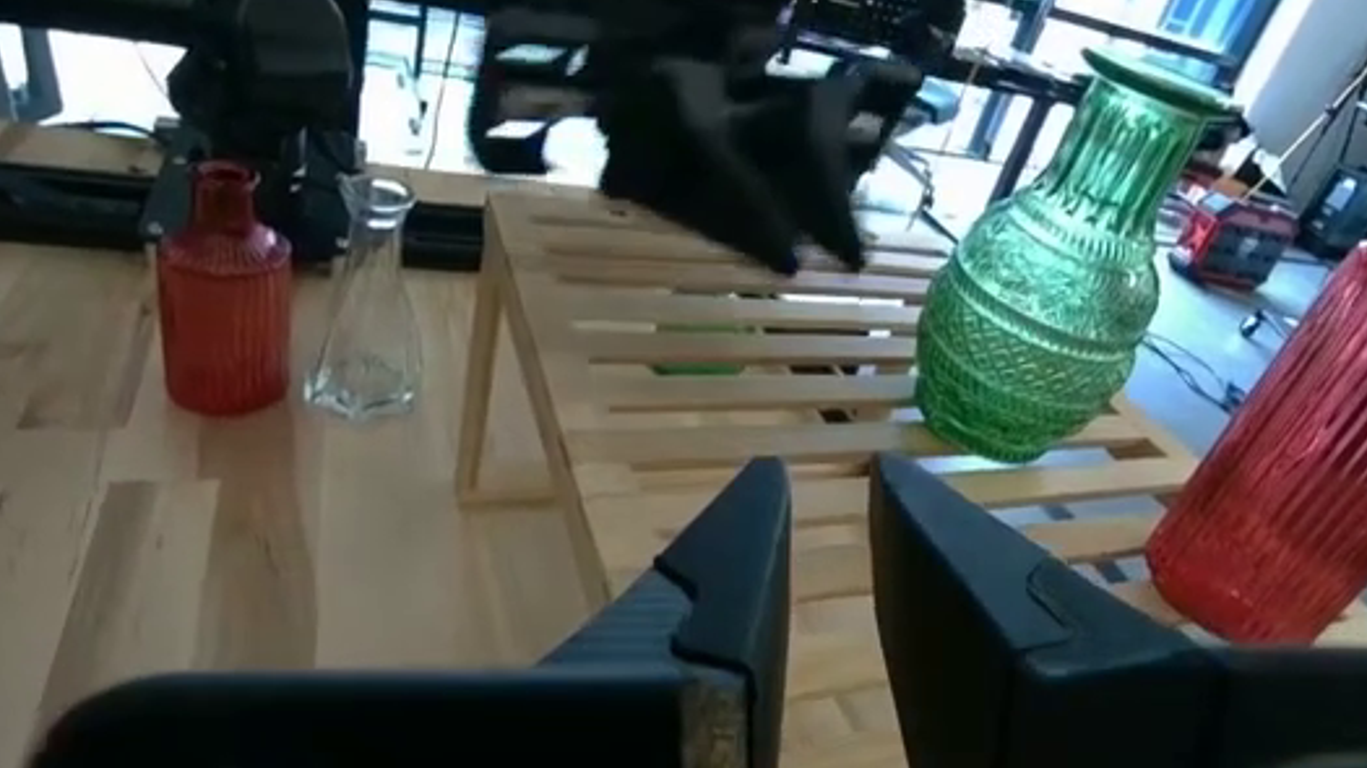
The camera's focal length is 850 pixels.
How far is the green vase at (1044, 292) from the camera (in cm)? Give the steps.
Actual span ≈ 13.3 cm
Edge pixels: (978, 453), (1140, 64)
Span in the image = √((1140 − 978)² + (453 − 64)²) = 421 px
Distance from the camera = focal length × actual span / span in the image = 850 × 13.3 / 421 = 26.9 cm
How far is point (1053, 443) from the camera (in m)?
0.320
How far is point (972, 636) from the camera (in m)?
0.067
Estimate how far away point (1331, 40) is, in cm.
419.3
